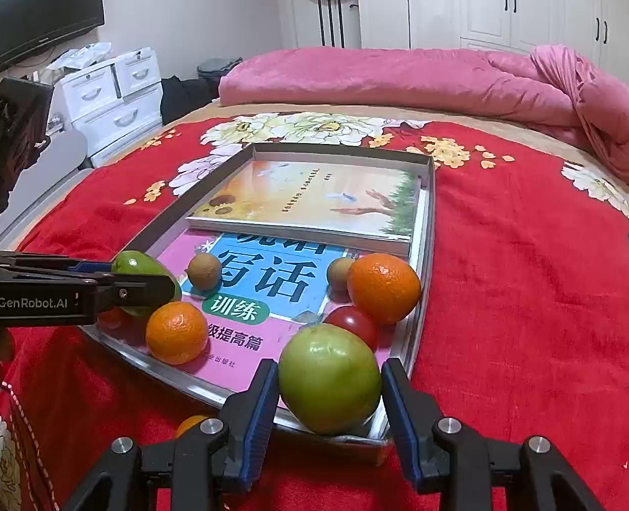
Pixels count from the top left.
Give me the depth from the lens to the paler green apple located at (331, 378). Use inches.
3.8 inches

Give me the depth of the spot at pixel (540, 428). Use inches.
4.3 inches

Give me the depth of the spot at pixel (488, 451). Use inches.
2.2 inches

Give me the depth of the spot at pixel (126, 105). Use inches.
46.4 inches

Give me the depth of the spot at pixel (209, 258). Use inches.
8.4 inches

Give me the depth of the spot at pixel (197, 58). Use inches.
76.1 inches

